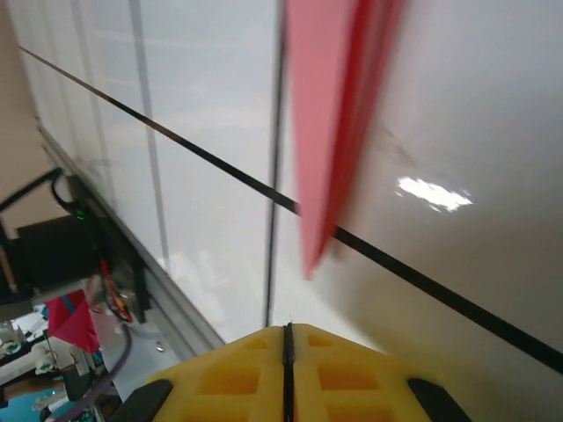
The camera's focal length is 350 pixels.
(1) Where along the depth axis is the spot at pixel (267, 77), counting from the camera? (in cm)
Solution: 9.8 cm
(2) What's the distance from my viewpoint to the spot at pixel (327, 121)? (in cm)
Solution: 7.3 cm
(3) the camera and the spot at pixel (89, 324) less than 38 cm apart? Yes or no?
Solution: no
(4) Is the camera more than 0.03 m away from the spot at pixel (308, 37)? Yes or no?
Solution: yes
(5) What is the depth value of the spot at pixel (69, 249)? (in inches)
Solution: 11.9 in
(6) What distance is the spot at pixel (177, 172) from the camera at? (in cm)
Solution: 16.7 cm
